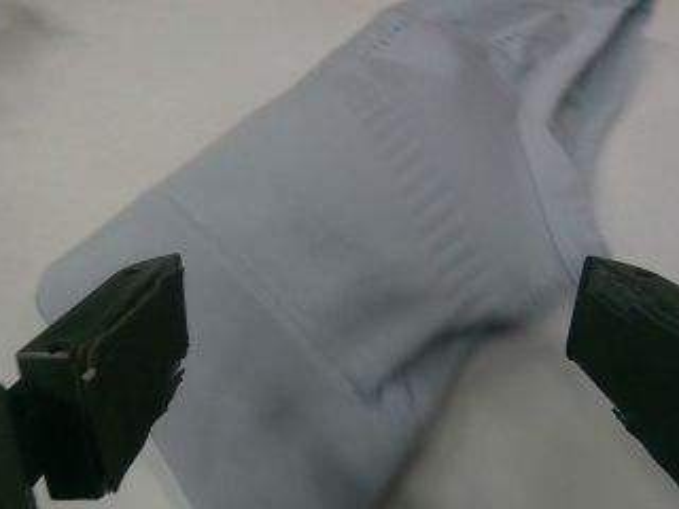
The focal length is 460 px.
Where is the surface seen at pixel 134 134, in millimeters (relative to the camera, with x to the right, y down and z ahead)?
(-119, -69, 264)

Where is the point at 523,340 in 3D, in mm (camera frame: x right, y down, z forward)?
(65, 31, 165)

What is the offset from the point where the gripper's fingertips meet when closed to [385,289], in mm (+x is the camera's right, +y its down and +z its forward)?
(10, 6, 54)

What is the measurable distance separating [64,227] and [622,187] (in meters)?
0.261

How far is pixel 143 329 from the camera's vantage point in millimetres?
75

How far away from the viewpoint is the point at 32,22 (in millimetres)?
377

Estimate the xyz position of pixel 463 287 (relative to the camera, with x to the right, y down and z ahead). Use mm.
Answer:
(45, 12, 167)

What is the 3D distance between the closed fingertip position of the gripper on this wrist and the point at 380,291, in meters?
0.055

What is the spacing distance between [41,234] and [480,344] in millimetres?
207

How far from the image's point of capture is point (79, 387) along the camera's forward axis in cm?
6.1

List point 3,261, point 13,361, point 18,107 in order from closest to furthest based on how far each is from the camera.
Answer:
1. point 13,361
2. point 3,261
3. point 18,107

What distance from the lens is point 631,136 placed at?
0.228m

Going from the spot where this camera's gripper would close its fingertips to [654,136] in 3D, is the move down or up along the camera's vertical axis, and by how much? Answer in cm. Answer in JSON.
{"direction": "up", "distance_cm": 6.4}

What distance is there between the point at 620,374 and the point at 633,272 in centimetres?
1.8

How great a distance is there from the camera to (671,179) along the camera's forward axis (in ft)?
0.681

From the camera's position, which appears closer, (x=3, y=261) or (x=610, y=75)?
(x=3, y=261)

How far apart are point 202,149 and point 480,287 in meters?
0.164

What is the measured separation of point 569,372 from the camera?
0.157 metres

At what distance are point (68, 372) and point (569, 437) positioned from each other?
0.469ft

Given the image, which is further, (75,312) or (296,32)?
(296,32)

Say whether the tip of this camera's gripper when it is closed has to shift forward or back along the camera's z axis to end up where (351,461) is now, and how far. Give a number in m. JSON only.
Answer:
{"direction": "forward", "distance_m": 0.030}

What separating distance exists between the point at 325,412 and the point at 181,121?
0.195 metres

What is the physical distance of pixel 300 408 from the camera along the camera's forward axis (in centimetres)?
14.9

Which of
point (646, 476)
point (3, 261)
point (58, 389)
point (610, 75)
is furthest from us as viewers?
point (610, 75)

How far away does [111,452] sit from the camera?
0.216 feet

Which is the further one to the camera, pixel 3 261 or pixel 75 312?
pixel 3 261

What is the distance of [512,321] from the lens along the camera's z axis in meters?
0.170
